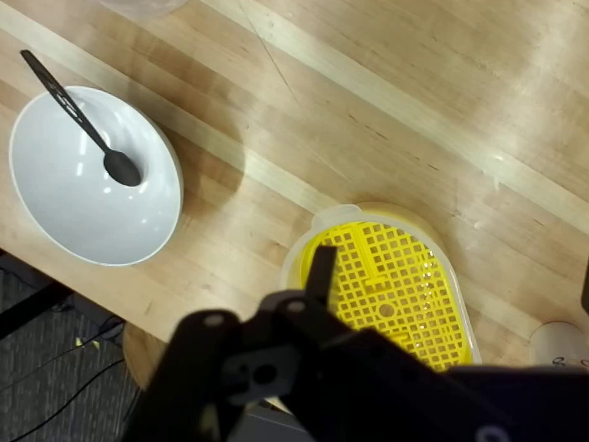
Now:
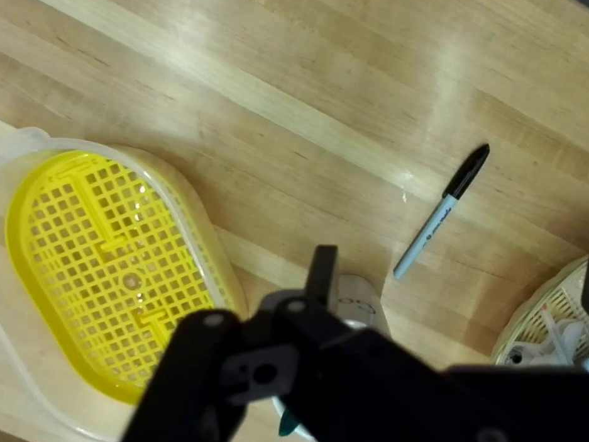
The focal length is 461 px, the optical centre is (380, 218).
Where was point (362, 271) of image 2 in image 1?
[576, 321]
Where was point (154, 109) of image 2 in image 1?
[419, 176]
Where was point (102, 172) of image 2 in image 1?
[376, 226]
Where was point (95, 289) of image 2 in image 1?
[357, 313]
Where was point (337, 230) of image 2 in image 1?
[559, 286]
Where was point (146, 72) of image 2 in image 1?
[417, 147]
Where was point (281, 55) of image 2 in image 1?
[538, 139]
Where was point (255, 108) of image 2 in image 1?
[506, 181]
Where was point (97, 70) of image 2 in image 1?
[378, 142]
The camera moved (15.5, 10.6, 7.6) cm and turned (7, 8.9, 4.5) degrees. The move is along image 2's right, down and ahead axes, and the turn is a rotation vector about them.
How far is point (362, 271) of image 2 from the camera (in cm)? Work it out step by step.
Match in image 1: (576, 321)
Lens distortion: small
Without the rotation = (576, 321) rotated by (-7, -8.9, -4.5) degrees = (510, 362)
Shift in x = 510 - 362 = 148 px
Pixels from centre = 510 - 380 = 130 px
Depth = (focal length × move right - pixels from centre × move ahead) / shift = (461 × 15.5 - 130 × 7.6) / 148 = (7145.5 - 988) / 148 = 6157.5 / 148 = 41.6 cm
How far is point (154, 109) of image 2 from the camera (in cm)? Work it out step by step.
Match in image 1: (419, 176)
Lens distortion: small
Without the rotation = (419, 176) rotated by (-7, -8.9, -4.5) degrees = (346, 232)
Shift in x = 346 - 154 = 192 px
Pixels from centre = 346 - 380 = -34 px
Depth = (focal length × move right - pixels from centre × move ahead) / shift = (461 × 15.5 - (-34) × 7.6) / 192 = (7145.5 - (-258.4)) / 192 = 7403.9 / 192 = 38.6 cm
